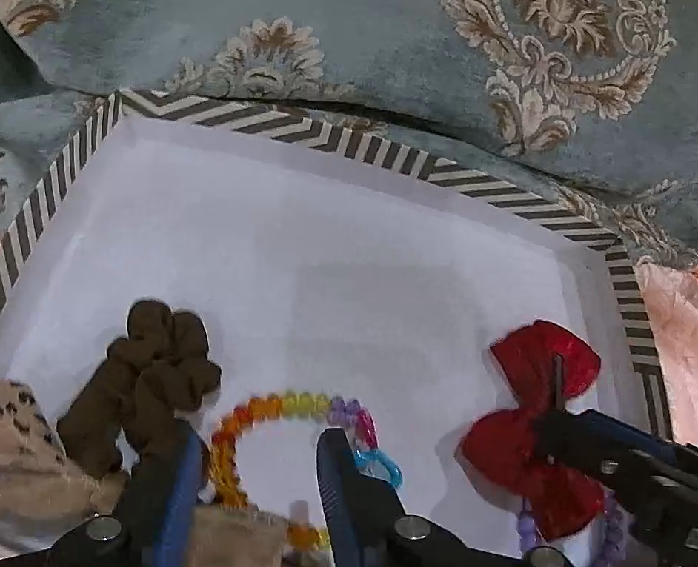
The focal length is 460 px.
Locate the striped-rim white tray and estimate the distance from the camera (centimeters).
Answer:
[409, 161], 25.5 centimeters

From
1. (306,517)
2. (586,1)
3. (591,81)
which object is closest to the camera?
(306,517)

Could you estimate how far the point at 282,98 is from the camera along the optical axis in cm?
24.8

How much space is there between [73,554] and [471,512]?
0.163 meters

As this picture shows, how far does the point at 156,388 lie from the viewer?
14.8 cm

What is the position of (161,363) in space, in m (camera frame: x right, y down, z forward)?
(-0.067, 0.028, 0.152)

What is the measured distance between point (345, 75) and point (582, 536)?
0.275 meters

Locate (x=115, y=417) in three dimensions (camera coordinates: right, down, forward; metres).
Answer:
(-0.079, 0.046, 0.137)

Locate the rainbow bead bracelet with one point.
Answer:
(298, 420)

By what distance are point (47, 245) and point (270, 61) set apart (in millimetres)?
155

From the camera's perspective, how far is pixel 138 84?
0.744 ft

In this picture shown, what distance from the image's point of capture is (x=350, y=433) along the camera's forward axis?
0.584 feet

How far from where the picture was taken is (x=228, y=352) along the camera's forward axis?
183 millimetres

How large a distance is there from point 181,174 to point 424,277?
5.50 inches

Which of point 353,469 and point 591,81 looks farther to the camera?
point 591,81

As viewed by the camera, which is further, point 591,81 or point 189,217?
point 591,81

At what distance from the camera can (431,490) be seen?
0.176 metres

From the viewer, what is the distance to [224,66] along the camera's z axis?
23.2cm

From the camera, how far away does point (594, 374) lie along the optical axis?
0.220 metres
